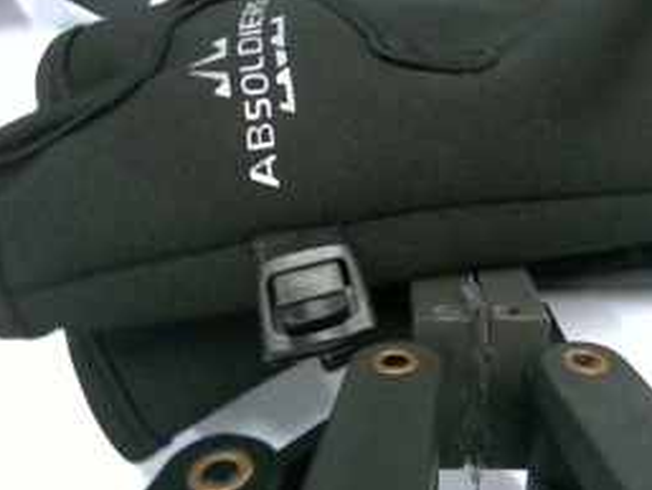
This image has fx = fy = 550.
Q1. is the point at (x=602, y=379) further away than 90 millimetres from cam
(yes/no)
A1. No

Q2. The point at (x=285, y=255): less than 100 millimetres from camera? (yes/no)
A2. Yes

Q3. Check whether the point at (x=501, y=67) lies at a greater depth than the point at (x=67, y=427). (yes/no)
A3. No

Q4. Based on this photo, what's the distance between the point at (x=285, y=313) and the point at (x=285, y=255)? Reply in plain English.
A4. The straight-line distance between the point at (x=285, y=313) and the point at (x=285, y=255) is 9 millimetres.

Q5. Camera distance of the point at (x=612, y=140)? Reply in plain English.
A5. From the viewpoint of this photo, the point at (x=612, y=140) is 88 millimetres away.

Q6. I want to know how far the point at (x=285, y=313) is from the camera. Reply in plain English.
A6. The point at (x=285, y=313) sits 79 millimetres from the camera.

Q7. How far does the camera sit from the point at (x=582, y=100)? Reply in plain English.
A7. Looking through the camera, the point at (x=582, y=100) is about 89 millimetres away.

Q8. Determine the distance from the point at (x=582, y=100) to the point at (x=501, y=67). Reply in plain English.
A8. The segment joining the point at (x=582, y=100) and the point at (x=501, y=67) has a length of 15 millimetres.

